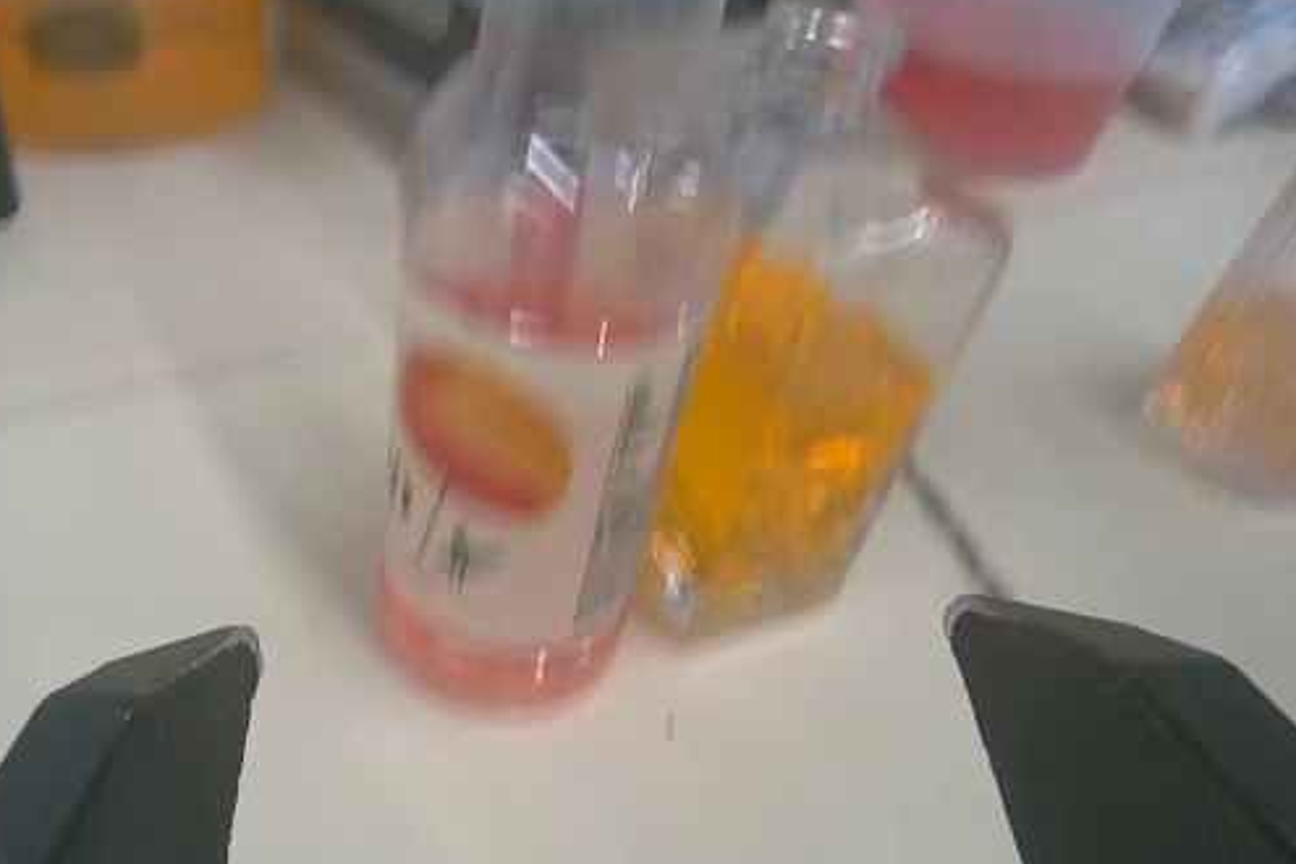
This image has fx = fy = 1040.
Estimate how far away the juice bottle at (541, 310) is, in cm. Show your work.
Actual size ≈ 5.5 cm
Edges: (403, 300), (703, 322)
Size in pixels = √((703 - 403)² + (322 - 300)²) = 301 px
Depth = focal length × actual size / size in pixels = 1040 × 5.5 / 301 = 19.0 cm
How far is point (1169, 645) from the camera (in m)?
0.08
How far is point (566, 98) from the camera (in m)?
0.17
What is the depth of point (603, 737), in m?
0.24
